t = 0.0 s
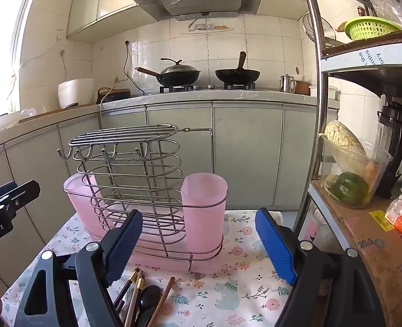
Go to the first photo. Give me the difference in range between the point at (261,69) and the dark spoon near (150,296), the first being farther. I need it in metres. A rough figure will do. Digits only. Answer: 1.06
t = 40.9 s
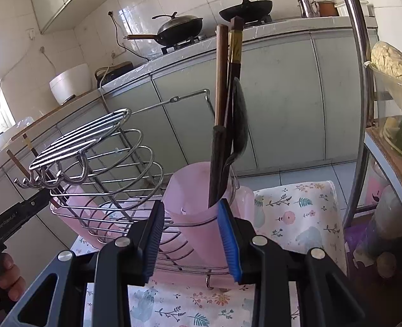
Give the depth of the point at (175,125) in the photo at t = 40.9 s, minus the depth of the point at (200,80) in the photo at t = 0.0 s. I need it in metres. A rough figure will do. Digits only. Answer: -0.35
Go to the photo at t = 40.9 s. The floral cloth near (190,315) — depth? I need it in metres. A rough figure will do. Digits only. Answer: 0.20
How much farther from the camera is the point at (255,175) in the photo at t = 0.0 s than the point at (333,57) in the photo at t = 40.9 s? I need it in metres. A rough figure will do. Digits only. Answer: 0.42
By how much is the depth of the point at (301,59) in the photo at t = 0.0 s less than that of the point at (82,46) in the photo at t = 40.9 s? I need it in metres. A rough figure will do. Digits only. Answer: 0.23
